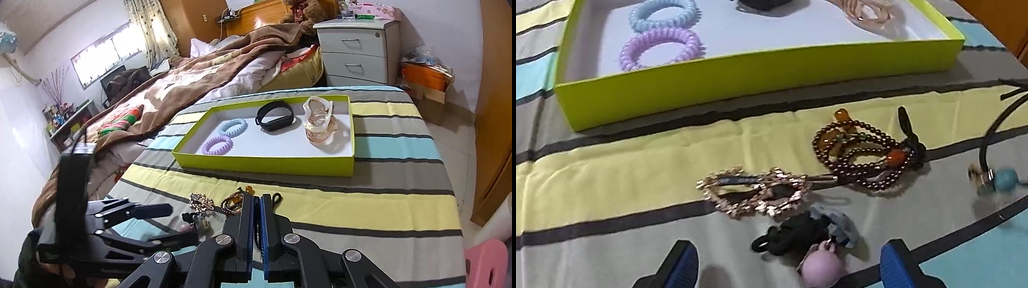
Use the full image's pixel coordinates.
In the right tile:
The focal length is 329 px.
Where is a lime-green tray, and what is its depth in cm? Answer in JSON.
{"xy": [761, 80], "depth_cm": 18.0}
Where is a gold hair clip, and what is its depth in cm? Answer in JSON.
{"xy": [755, 190], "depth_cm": 15.1}
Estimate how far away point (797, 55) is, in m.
0.172
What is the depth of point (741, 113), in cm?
18.0
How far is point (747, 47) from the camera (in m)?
0.213
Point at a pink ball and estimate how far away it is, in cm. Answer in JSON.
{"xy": [819, 268], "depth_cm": 11.8}
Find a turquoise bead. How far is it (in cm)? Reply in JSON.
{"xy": [1006, 180], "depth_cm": 13.9}
